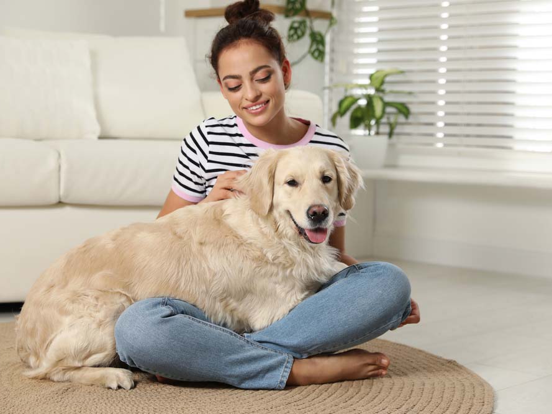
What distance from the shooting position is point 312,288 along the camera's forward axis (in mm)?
1985

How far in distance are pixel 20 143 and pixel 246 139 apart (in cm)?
102

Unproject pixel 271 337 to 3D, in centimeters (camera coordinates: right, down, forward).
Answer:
(-1, 32, 187)

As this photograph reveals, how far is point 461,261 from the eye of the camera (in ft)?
13.2

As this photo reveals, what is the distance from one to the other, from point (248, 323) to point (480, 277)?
6.85 feet

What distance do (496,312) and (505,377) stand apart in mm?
867

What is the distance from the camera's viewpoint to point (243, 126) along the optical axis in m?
2.26

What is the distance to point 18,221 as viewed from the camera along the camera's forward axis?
277 centimetres

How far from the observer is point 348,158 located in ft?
6.56

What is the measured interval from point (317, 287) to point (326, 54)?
291 cm

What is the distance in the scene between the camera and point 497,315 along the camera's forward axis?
9.46 ft

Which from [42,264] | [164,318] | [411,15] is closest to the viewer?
[164,318]

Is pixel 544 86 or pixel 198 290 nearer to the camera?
pixel 198 290

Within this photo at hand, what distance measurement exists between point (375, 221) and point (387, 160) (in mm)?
360

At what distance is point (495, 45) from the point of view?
13.0ft

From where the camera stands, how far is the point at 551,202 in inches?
146

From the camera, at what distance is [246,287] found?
188cm

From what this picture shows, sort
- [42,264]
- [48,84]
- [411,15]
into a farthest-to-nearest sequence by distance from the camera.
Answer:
[411,15] → [48,84] → [42,264]

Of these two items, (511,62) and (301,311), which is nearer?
(301,311)

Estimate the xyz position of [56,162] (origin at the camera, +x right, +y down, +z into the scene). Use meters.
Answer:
(-0.80, -0.16, 2.80)

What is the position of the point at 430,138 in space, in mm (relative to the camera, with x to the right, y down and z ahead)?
(852, -380, 4236)

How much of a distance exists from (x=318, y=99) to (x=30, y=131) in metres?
1.29

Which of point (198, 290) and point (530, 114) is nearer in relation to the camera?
point (198, 290)
